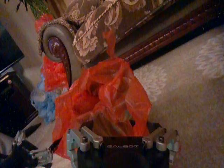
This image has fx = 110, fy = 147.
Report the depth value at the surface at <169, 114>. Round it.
52 centimeters
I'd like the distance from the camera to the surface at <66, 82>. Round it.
120 centimeters
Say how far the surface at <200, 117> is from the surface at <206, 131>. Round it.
5 centimeters
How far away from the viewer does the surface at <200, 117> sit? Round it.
44 centimeters
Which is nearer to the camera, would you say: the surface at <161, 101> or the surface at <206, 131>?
The surface at <206, 131>
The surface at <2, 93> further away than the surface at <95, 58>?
Yep
